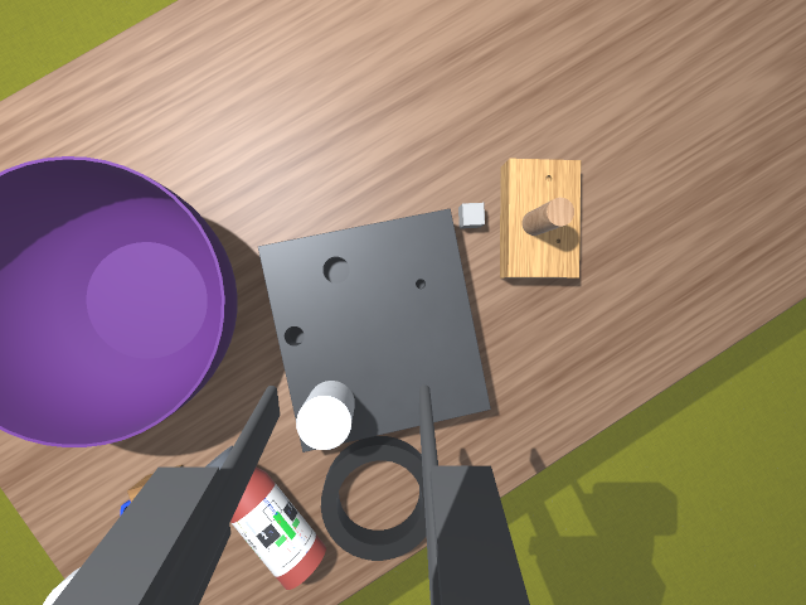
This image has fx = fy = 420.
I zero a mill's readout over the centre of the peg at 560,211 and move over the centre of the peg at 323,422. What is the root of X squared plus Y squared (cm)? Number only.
23.4
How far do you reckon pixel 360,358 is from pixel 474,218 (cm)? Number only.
15.9
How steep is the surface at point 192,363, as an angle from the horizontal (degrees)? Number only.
46
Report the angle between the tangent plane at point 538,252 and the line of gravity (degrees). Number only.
90
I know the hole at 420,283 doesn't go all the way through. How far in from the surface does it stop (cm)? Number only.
1.2
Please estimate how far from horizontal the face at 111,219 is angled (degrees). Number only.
47
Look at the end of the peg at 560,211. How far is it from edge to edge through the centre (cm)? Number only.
2.2
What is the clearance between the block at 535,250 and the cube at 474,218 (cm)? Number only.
2.0
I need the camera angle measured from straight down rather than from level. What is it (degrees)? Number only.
4
